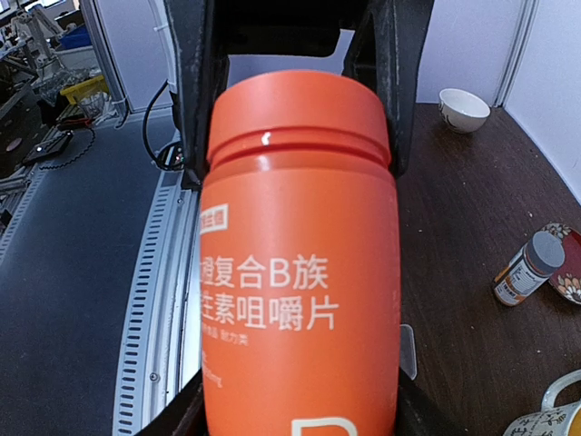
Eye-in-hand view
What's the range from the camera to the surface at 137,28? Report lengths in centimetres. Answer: 52.4cm, roughly.
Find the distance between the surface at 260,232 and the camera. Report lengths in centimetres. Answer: Depth: 5.8cm.
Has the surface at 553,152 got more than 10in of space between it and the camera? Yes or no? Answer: yes
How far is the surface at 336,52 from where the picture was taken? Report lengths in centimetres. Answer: Approximately 61.2cm.
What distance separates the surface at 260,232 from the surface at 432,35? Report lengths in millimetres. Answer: Around 756mm.
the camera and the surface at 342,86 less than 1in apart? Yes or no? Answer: no
